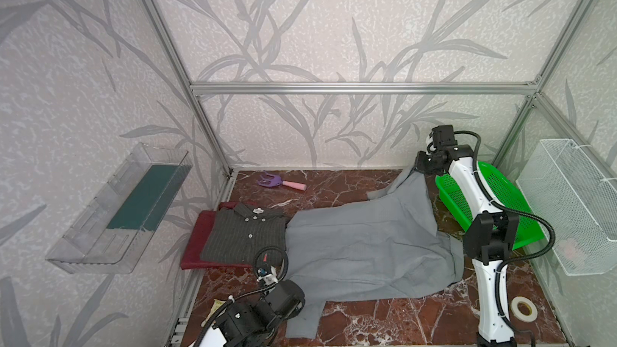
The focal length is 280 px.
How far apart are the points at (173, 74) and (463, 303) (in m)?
1.184
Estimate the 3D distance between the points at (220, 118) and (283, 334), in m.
0.810
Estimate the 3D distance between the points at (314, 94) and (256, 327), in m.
0.779
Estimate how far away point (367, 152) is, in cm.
123.7
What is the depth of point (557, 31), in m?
0.853
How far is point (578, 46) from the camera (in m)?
0.825
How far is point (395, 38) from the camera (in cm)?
87.2
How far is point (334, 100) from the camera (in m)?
1.036
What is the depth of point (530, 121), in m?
1.056
